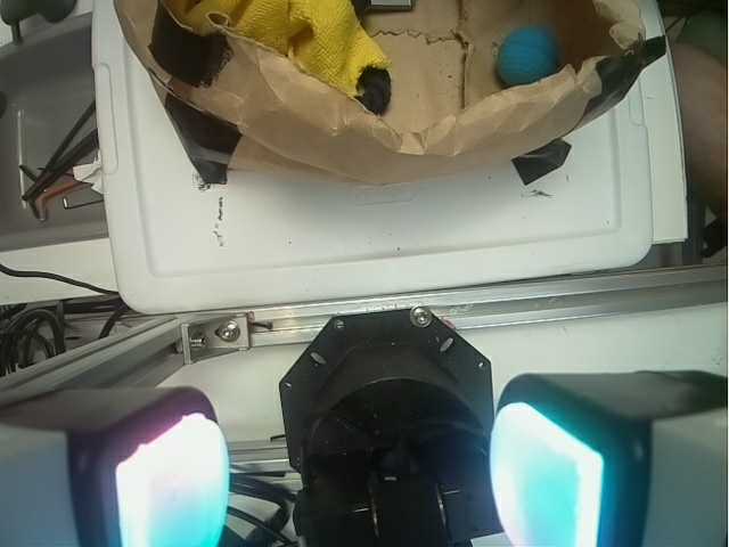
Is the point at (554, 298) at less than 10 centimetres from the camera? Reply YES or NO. NO
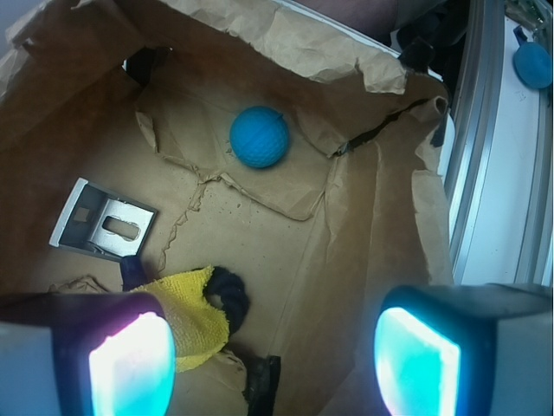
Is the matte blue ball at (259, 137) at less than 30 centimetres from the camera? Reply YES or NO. YES
